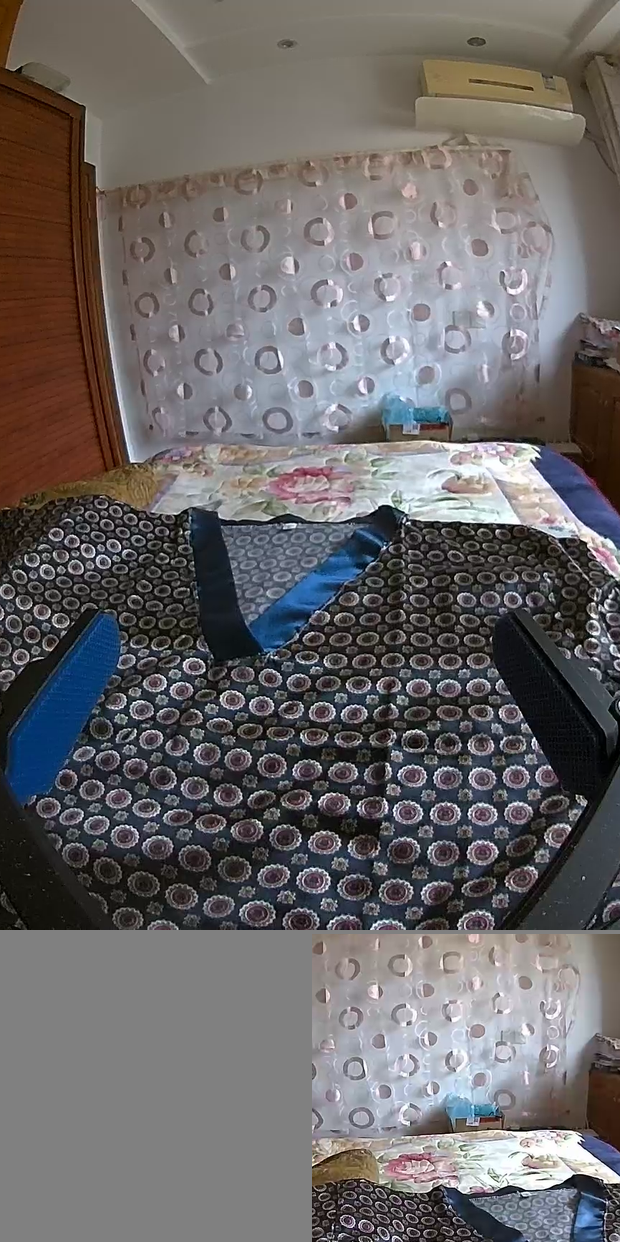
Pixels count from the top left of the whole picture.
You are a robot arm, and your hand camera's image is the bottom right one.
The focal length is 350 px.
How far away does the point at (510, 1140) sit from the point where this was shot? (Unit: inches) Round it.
57 inches.
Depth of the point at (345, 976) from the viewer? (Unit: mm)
1907 millimetres.
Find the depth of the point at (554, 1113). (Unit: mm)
2274 millimetres.
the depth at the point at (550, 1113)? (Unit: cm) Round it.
227 centimetres.
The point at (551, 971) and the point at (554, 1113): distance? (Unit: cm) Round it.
94 centimetres.
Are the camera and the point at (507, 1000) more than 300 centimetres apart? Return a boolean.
False
